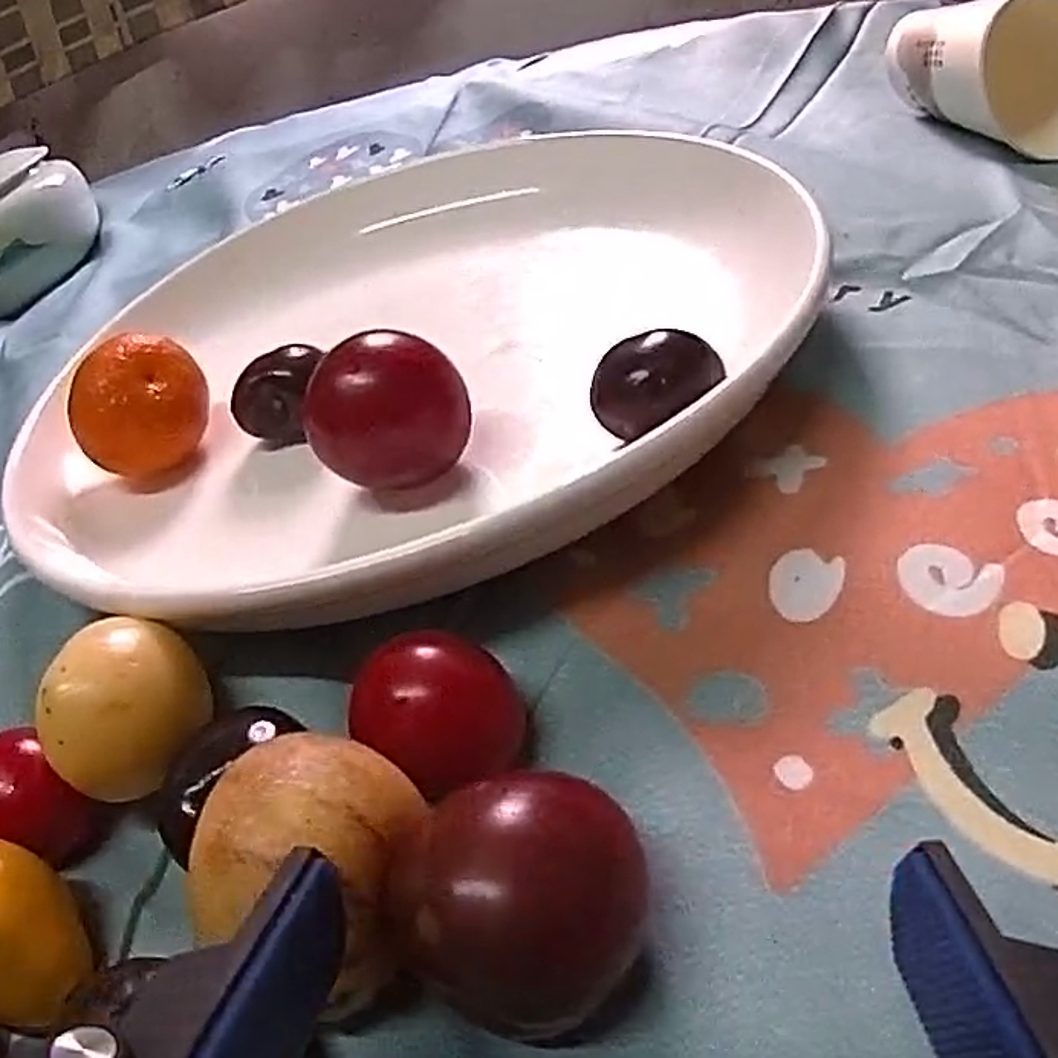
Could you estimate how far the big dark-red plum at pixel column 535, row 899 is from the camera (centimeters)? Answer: 12.0 cm
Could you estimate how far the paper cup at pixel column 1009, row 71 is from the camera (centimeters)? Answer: 29.3 cm
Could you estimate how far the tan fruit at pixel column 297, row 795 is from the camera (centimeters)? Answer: 12.3 cm
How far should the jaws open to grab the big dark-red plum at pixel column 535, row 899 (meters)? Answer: 0.036 m
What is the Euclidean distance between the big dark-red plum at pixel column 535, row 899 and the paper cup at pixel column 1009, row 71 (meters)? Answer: 0.340 m
